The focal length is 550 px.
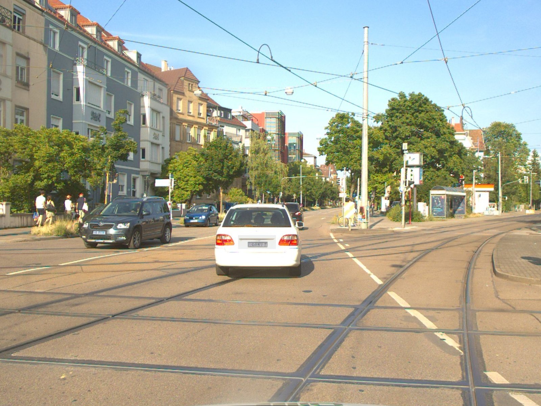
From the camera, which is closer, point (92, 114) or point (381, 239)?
point (381, 239)

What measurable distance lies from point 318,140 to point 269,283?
159 ft

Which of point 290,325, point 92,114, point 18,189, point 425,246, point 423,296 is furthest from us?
point 92,114

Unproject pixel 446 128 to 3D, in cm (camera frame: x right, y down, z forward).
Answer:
(2007, -813, 6215)

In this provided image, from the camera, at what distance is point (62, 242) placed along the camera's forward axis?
21.2 m

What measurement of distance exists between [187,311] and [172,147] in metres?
65.7

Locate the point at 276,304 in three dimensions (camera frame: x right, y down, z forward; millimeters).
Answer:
(95, 1491, 8443)

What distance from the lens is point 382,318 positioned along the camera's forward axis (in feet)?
24.4

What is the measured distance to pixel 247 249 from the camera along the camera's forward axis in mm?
10162

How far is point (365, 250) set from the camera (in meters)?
18.8

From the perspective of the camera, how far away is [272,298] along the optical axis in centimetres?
903

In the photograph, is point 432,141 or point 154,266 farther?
point 432,141

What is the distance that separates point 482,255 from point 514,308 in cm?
944

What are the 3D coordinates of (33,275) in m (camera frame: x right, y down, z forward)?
(-5.02, 1.47, 11.58)

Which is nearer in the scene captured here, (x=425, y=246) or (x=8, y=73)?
(x=425, y=246)

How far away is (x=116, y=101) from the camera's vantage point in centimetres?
5010

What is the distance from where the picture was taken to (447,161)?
200 feet

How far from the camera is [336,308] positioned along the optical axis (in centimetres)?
832

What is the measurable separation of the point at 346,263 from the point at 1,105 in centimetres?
2738

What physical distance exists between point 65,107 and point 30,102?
15.0 ft

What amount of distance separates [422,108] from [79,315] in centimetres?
5824

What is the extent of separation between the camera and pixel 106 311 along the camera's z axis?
25.6 feet

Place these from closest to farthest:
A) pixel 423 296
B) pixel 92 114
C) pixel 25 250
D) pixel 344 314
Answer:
pixel 344 314, pixel 423 296, pixel 25 250, pixel 92 114
